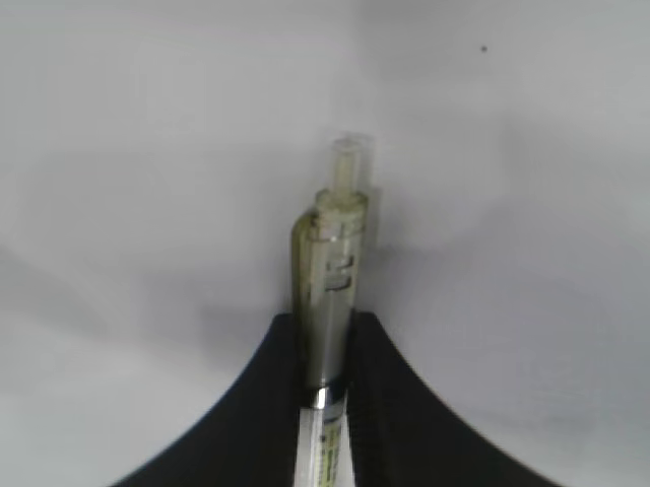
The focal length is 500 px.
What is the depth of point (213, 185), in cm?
10.9
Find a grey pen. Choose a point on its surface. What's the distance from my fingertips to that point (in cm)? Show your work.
Where the fingertips would meet: at (322, 328), depth ~ 12.1 cm
Grey pen: at (328, 233), depth ~ 9.8 cm
Ahead = object depth - fingertip depth = 9.8 - 12.1 = -2.3 cm
Right of the fingertips ~ 0.2 cm
Down from the fingertips ~ -2.3 cm
Total distance = sqrt(ahead**2 + right**2 + down**2) = sqrt((-2.3)**2 + 0.2**2 + (-2.3)**2) = 3.3 cm
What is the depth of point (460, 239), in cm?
10.5
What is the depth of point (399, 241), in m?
0.11
